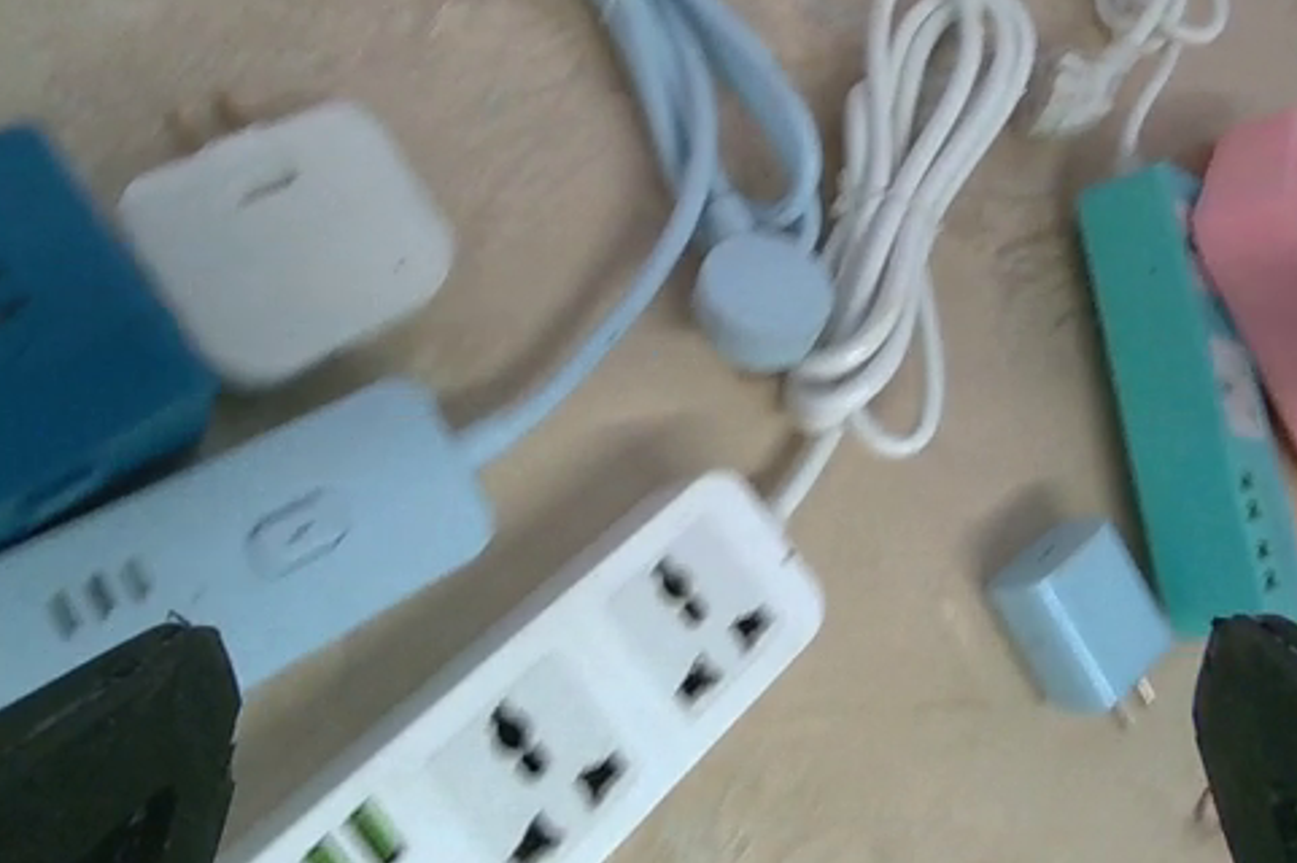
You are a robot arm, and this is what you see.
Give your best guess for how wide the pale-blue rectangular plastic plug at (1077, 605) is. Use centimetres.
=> 4.3 cm.
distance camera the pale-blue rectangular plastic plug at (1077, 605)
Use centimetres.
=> 30.5 cm.
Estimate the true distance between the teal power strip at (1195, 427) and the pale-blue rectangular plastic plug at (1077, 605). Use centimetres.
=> 8.0 cm.
